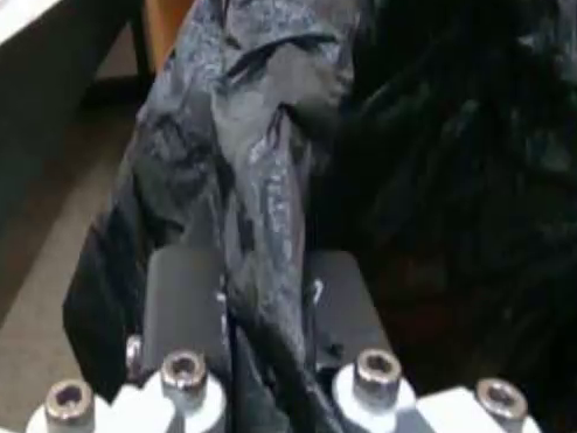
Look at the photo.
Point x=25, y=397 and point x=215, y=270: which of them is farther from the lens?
point x=25, y=397

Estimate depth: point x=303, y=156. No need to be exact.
12 cm

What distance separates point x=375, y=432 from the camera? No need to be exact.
10 cm

